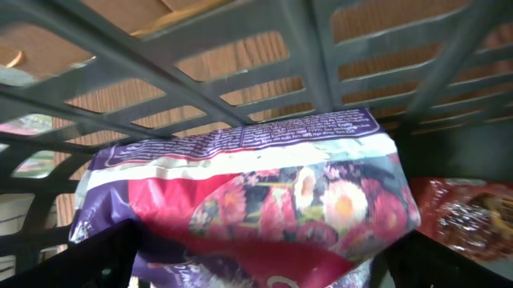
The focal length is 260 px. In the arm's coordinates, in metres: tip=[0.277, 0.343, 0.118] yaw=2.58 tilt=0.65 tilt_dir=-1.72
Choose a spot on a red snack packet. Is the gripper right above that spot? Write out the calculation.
Red snack packet: pixel (470, 220)
Going straight down, the gripper lands at: (256, 236)
Offset right in the picture ≈ 0.096 m
Offset up in the picture ≈ -0.001 m
Picture right, in the arm's axes = (cos(yaw), sin(yaw)) = (cos(2.58), sin(2.58)) = (-0.846, 0.533)
Picture up, in the arm's axes = (-sin(yaw), cos(yaw)) = (-0.533, -0.846)
Move = offset right · picture right + offset up · picture up = 0.096 · (-0.846, 0.533) + (-0.001) · (-0.533, -0.846) = (-0.081, 0.052) m
Goal = tip + move = (0.277, 0.343) + (-0.081, 0.052) = (0.196, 0.395) m
Length of the move = √((-0.081)² + 0.052²) = 0.096 m
Lined up (within 0.02 m)? 0.096 ≥ 0.02, so no
